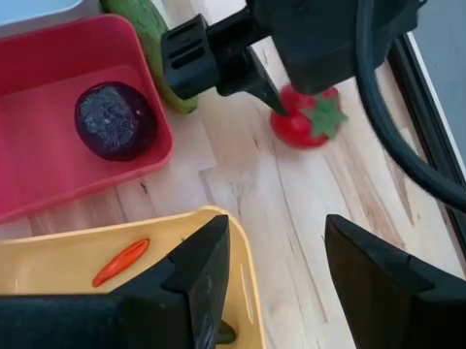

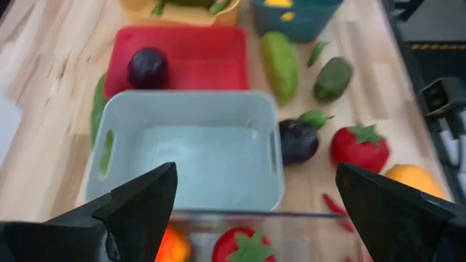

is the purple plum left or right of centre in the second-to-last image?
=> Left
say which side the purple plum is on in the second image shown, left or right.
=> Left
